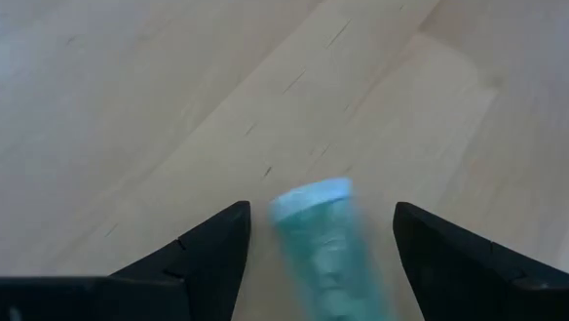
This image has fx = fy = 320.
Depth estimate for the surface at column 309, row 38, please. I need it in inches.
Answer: 5.8 in
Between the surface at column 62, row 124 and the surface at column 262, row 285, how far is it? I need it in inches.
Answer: 3.9 in
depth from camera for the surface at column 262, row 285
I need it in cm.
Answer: 10.3 cm
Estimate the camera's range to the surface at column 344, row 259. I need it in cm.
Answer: 10.6 cm
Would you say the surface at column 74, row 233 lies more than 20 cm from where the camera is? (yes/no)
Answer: no
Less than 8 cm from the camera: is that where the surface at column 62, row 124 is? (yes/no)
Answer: no
